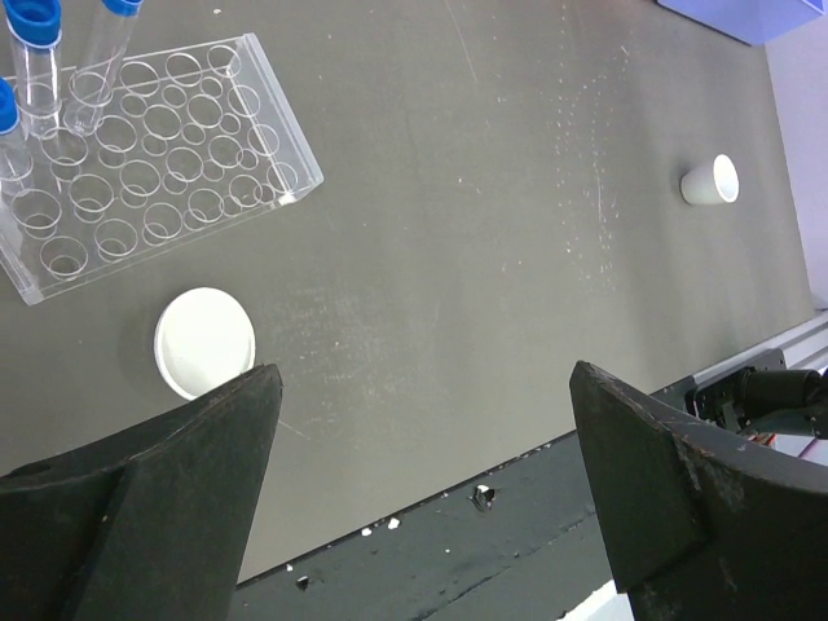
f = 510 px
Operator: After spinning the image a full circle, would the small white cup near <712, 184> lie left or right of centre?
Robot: right
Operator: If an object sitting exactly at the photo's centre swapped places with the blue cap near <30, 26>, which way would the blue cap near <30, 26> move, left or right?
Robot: right
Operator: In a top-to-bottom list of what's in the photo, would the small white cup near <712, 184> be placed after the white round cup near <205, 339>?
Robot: no
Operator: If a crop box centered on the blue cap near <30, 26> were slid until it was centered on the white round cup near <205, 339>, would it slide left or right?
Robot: right
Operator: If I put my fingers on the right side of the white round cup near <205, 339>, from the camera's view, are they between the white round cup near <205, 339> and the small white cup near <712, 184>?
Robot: yes
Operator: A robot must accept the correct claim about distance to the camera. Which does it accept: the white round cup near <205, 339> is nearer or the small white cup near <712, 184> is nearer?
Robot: the white round cup is nearer
